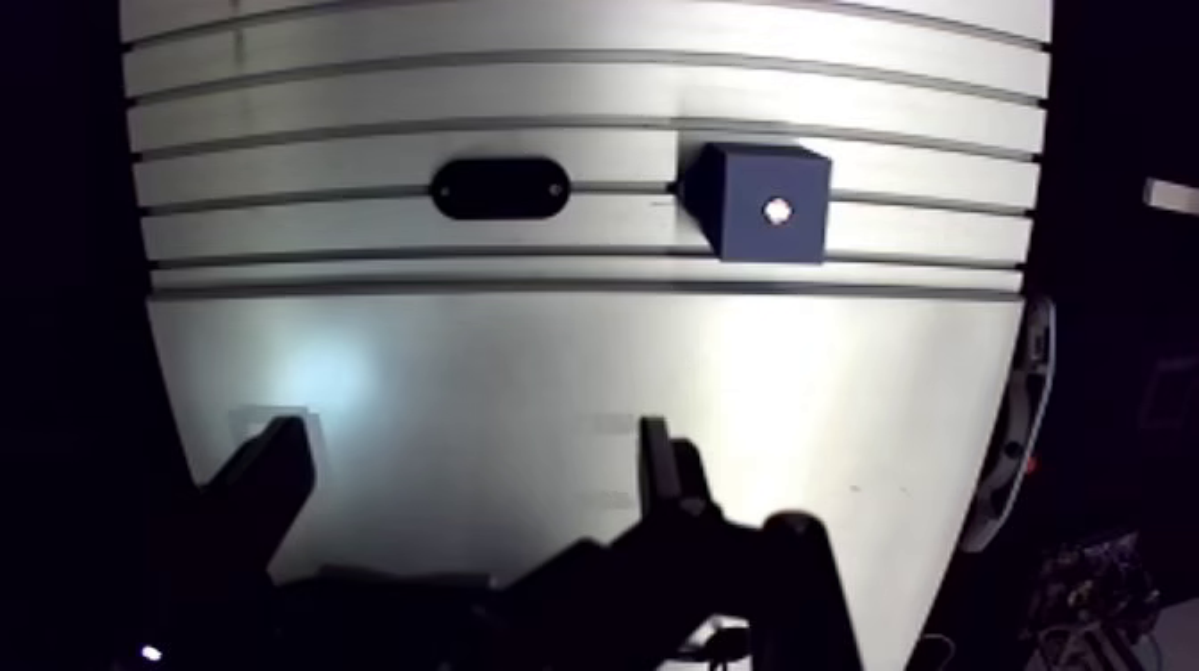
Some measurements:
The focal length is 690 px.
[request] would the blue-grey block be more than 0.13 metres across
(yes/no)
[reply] No
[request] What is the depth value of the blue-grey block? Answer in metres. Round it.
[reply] 0.43 metres
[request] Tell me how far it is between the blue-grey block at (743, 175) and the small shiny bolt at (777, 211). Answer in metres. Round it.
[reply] 0.03 metres
